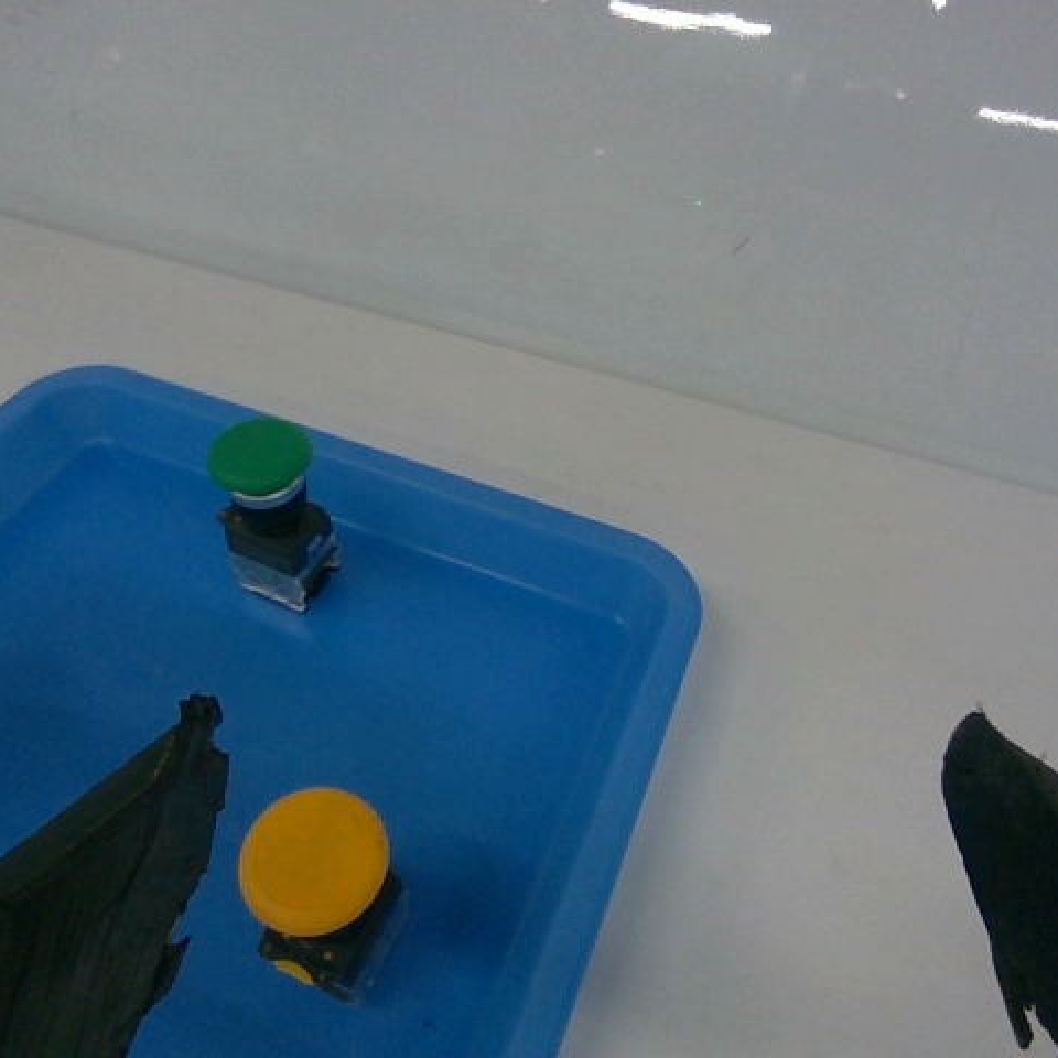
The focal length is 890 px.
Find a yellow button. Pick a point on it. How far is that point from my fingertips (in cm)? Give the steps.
Where the fingertips would meet: at (580, 751), depth ≈ 10.1 cm
Yellow button: at (316, 858), depth ≈ 22.5 cm
Ahead = object depth − fingertip depth = 22.5 − 10.1 = 12.4 cm
Right of the fingertips ≈ -5.6 cm
Down from the fingertips ≈ 5.5 cm
Distance = √(ahead² + right² + down²) = √(12.4² + (-5.6)² + 5.5²) = 14.7 cm
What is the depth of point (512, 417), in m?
0.464
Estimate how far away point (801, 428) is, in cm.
46.7
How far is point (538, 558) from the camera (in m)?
0.373
